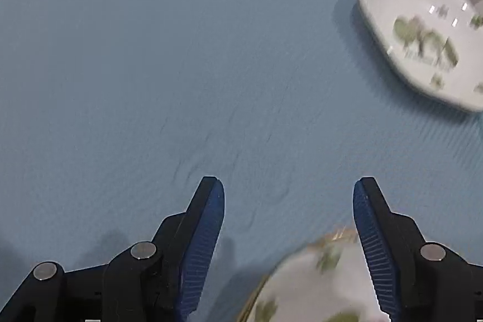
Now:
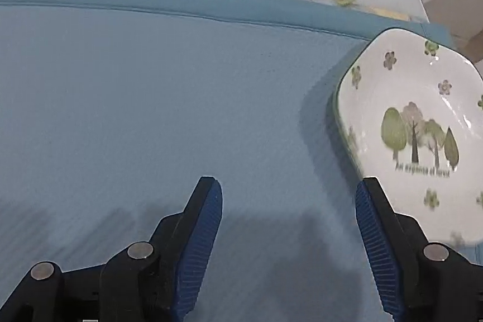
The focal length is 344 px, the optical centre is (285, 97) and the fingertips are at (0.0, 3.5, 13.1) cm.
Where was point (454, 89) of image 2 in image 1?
[451, 12]
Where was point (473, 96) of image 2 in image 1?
[466, 17]
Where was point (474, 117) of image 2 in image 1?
[468, 32]
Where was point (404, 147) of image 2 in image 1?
[412, 43]
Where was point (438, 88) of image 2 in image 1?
[437, 10]
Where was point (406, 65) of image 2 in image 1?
out of view
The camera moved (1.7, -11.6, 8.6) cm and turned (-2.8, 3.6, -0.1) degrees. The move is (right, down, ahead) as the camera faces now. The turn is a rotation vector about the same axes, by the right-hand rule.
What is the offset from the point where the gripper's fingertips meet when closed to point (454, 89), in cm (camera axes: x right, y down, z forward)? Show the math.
Same point in image 1: (451, 12)
Lens distortion: too large to triangulate
Depth by eye ≈ 30.5 cm
Right of the camera ≈ 16.4 cm
Down from the camera ≈ -0.8 cm
Offset = (right, down, depth) - fingertips = (16.4, -0.8, 30.5) - (0.0, 3.5, 13.1) = (16.4, -4.3, 17.4) cm
Between the fingers? no
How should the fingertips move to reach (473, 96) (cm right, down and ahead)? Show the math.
Same point in image 1: (466, 17)
Lens distortion: too large to triangulate
Depth by eye ≈ 30.0 cm
Right of the camera ≈ 18.3 cm
Down from the camera ≈ -0.1 cm
Offset = (right, down, depth) - fingertips = (18.3, -0.1, 30.0) - (0.0, 3.5, 13.1) = (18.3, -3.6, 16.9) cm
Between the fingers? no
